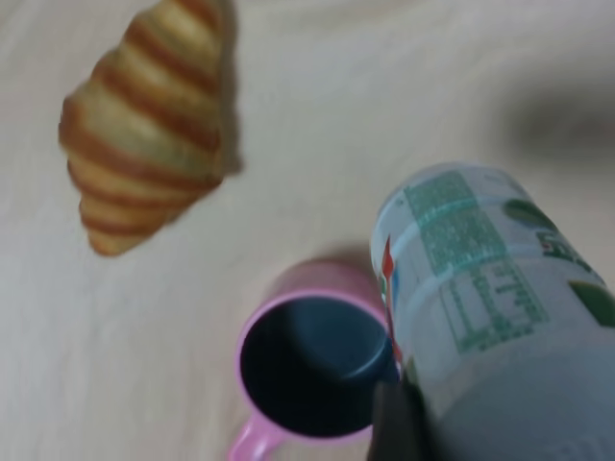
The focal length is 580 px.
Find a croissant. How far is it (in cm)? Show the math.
Location: (149, 125)
Edges: (58, 130), (236, 124)
Size in pixels = sqrt((236 - 58)^2 + (130 - 124)^2) = 178 px
True size ≈ 8.5 cm
Distance from the camera = focal length * true size / size in pixels = 580 * 8.5 / 178 = 27.7 cm
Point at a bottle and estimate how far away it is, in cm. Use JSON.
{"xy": [480, 307], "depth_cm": 11.2}
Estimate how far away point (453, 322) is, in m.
0.114
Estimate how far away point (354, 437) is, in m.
0.285
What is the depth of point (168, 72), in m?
0.265
